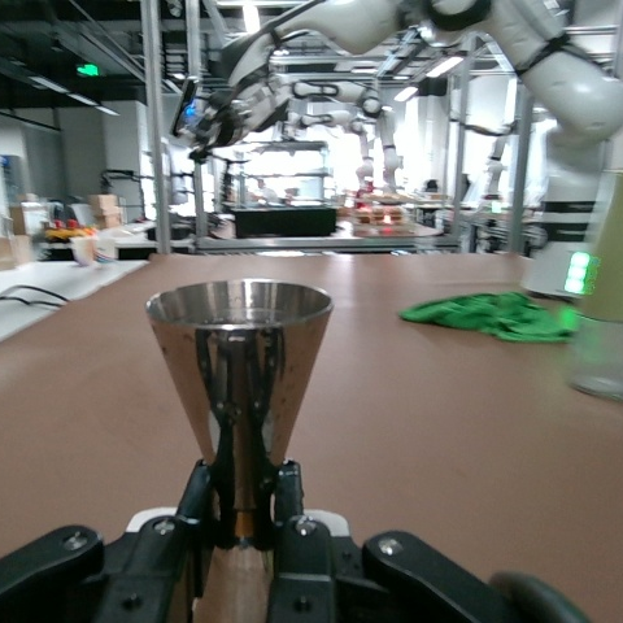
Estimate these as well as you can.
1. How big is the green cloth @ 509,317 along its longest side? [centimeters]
23.7
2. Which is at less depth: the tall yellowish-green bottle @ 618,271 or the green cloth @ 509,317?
tall yellowish-green bottle
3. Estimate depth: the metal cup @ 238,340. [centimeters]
10.9
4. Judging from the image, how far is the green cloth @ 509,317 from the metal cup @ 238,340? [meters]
0.765
